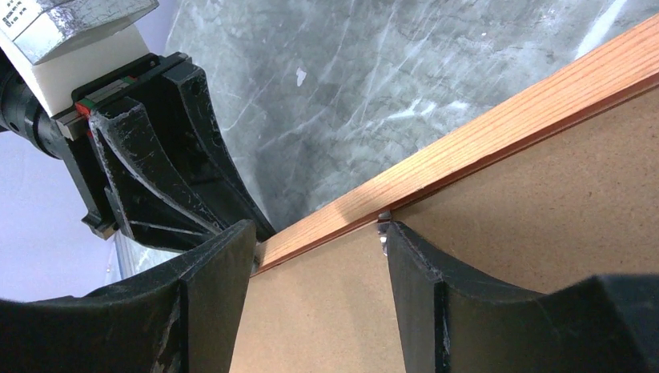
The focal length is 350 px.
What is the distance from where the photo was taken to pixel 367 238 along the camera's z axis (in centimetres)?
16.9

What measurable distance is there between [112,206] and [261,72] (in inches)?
5.56

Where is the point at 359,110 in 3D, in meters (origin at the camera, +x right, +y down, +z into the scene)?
(0.016, -0.041, 0.187)

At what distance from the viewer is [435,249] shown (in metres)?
0.105

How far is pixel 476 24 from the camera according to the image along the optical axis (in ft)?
0.452

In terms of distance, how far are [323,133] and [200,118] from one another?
71 mm

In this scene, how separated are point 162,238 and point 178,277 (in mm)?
153

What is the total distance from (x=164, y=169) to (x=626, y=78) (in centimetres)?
19.0

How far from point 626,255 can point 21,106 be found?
0.900 feet

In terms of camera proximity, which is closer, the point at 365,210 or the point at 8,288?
the point at 365,210

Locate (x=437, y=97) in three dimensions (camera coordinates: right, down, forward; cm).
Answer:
(4.7, -3.9, 15.1)

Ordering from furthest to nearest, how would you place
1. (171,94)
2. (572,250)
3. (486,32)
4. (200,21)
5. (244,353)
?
(200,21) > (244,353) > (171,94) > (486,32) > (572,250)

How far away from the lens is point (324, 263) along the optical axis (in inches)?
7.57

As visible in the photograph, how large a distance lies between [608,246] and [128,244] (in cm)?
65.5

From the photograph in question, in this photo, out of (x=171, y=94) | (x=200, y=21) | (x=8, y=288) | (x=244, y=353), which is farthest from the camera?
(x=8, y=288)

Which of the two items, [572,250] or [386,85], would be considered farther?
[386,85]

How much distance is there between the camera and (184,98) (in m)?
0.184

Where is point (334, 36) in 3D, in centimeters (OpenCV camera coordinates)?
(0.3, -8.9, 20.5)

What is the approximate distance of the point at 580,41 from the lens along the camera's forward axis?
110 mm

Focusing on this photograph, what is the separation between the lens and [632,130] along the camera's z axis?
0.319ft

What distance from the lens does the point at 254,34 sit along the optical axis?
0.281m

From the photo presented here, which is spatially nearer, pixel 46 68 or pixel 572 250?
pixel 572 250

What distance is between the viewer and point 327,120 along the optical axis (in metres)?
0.208
